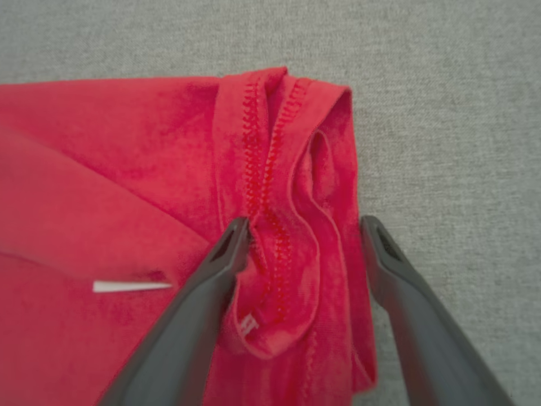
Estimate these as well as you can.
Question: Need depth of point [402, 47] from the camera.
Answer: 11.4 cm

Question: Need depth of point [360, 31] from the camera.
Answer: 12.0 cm

Question: Need depth of point [540, 353] from the camera.
Answer: 8.1 cm

Question: Need depth of point [71, 197] from the camera.
Answer: 10.6 cm

Question: Need depth of point [64, 83] from the camera.
Answer: 12.9 cm

